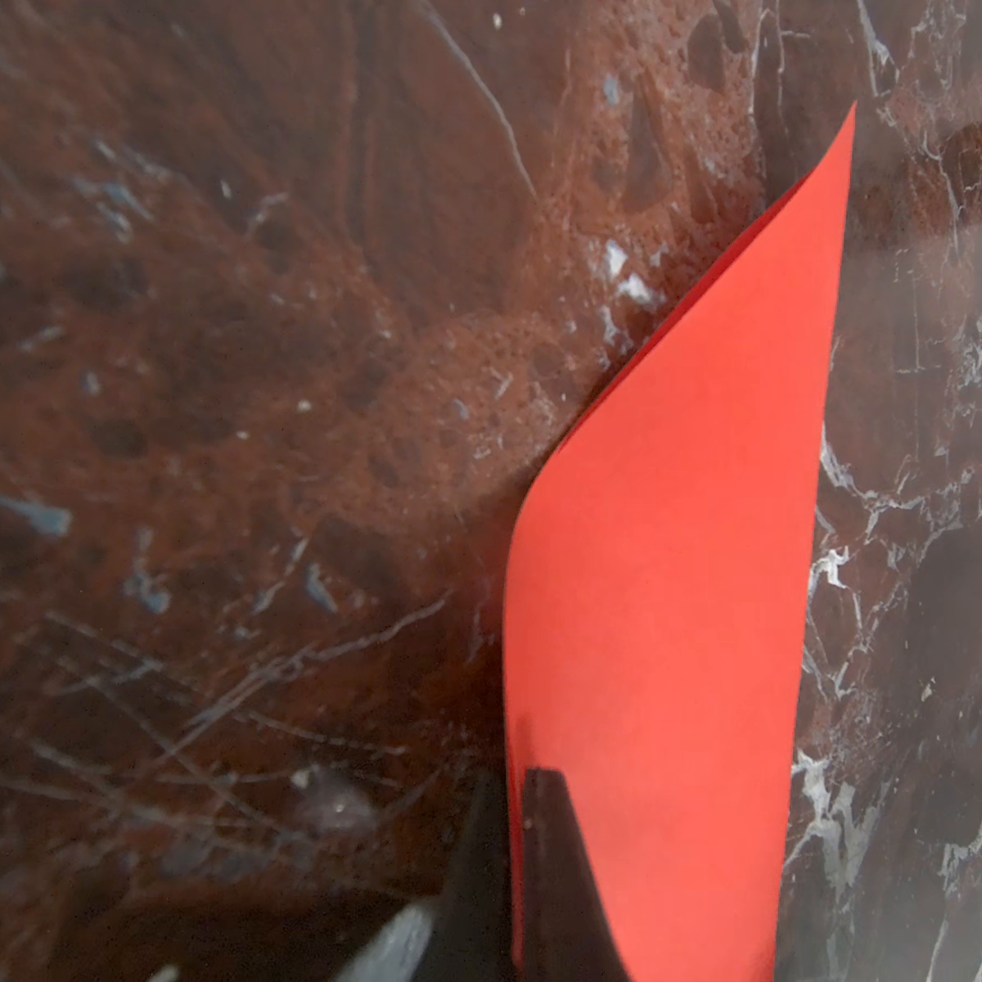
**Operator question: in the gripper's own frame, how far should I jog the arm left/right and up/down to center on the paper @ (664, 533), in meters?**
Move the gripper 0.030 meters to the right and 0.028 meters up.

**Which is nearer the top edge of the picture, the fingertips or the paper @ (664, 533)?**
The paper @ (664, 533) is closer to the top edge than the fingertips.

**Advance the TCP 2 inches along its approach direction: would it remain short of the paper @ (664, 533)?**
no

